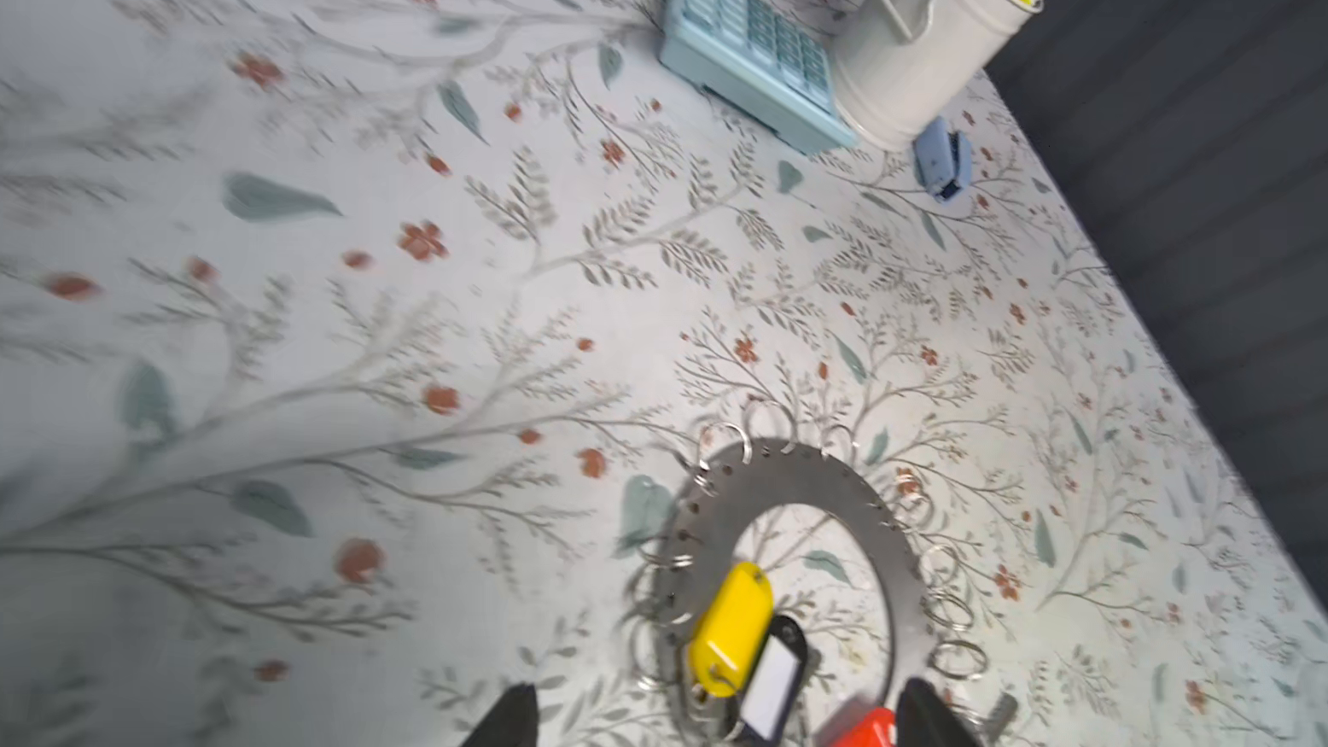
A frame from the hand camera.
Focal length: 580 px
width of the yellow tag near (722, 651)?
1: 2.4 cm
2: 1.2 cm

1

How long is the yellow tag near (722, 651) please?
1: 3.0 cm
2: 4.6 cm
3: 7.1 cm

2

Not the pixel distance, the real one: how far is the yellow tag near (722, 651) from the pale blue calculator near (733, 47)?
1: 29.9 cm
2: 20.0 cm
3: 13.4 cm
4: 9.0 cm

1

